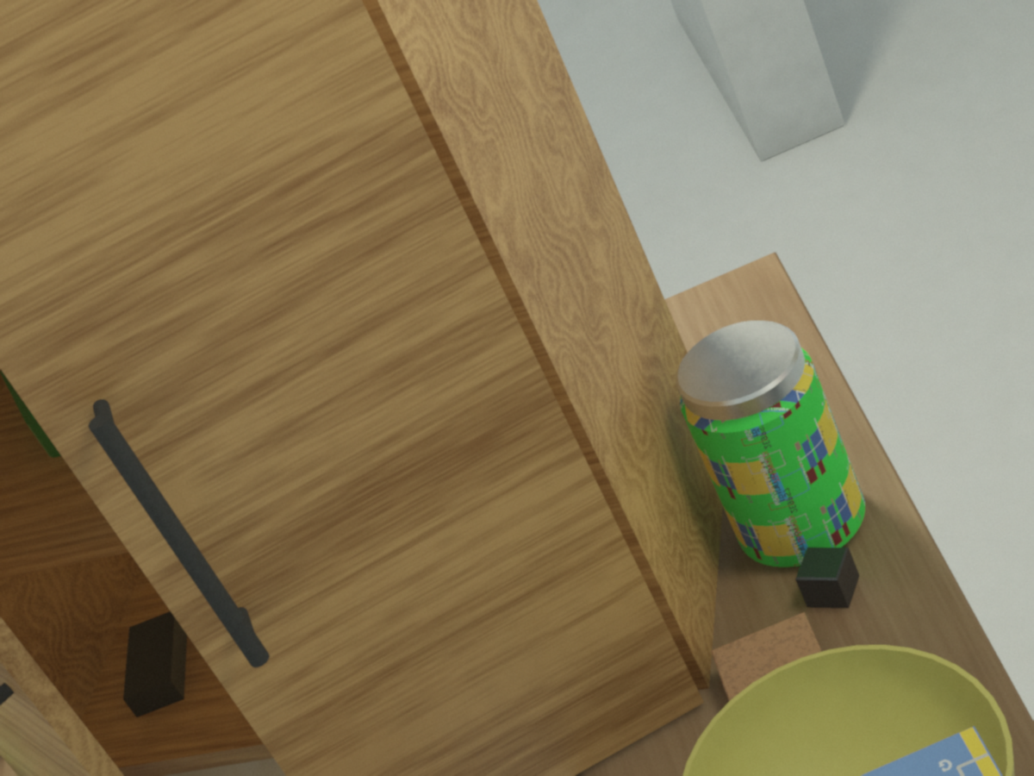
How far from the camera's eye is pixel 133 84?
83.4 centimetres

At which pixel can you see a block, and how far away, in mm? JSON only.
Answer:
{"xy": [155, 665], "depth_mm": 1300}

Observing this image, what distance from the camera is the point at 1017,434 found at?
2594 mm

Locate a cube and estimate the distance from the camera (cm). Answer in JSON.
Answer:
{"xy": [827, 578], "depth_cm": 112.8}

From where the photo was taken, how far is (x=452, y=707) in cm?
106.2

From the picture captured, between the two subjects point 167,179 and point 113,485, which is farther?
point 113,485

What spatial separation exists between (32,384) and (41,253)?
0.223 feet

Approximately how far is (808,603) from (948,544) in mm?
1393

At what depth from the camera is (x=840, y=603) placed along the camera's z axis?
3.733ft

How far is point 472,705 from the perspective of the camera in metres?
1.066

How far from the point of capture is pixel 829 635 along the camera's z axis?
3.705 feet

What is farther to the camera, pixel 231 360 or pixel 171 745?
pixel 171 745

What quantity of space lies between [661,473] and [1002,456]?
1.549 meters

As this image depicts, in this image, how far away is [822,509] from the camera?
115.3cm

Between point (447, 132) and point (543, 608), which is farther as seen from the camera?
point (543, 608)

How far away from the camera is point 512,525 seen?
39.95 inches

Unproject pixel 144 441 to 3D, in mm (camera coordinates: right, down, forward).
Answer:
(-182, 26, 920)

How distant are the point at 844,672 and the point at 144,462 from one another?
0.402 metres

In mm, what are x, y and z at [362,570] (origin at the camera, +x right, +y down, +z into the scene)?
(-82, 97, 998)
